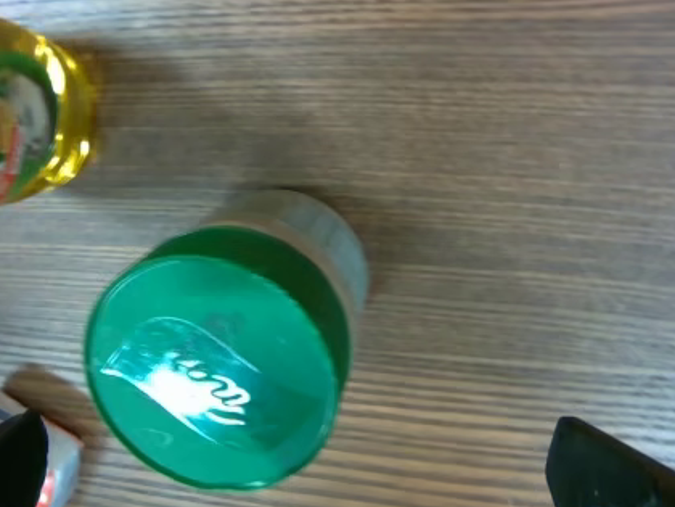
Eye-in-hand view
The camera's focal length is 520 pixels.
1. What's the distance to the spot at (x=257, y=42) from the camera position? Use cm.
18.0
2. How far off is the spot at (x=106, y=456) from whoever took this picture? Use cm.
24.5
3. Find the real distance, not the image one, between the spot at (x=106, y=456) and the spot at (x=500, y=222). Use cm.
20.9
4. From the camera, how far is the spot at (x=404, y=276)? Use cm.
19.8
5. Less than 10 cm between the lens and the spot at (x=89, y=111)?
Nope.
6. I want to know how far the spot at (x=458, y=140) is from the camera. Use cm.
18.1
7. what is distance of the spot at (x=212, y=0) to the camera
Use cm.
17.8
